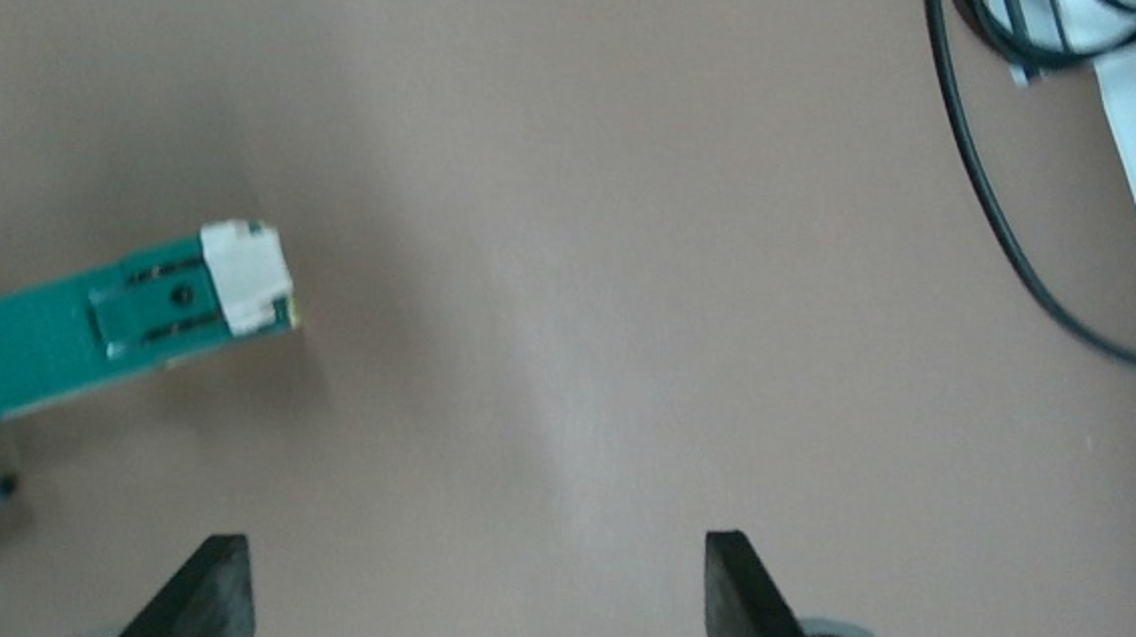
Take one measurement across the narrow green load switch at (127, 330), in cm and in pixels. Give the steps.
Real size ≈ 4.3 cm
Edges: (107, 267), (140, 372)
Apparent size = √((140 - 107)² + (372 - 267)²) = 110 px
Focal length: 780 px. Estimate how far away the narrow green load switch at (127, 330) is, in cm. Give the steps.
Depth = focal length × real size / apparent size = 780 × 4.3 / 110 = 30.5 cm
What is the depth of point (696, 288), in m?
0.357
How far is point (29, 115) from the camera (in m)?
0.323
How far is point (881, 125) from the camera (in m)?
0.370
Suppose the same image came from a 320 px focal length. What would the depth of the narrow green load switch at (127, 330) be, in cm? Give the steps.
Depth = focal length × real size / apparent size = 320 × 4.3 / 110 = 12.5 cm
